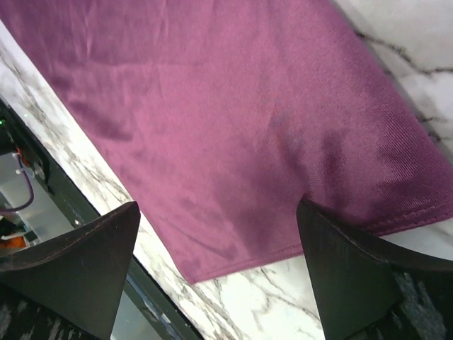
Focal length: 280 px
How much reach is still needed along the approach axis to get level with the cloth near (230, 110)? (in centimetres) Leave out the unit. -> 4.3
How far does the cloth near (230, 110) sit to either side of the jaws? (in centimetres) Leave out the unit. Positive means right. -> 0.7
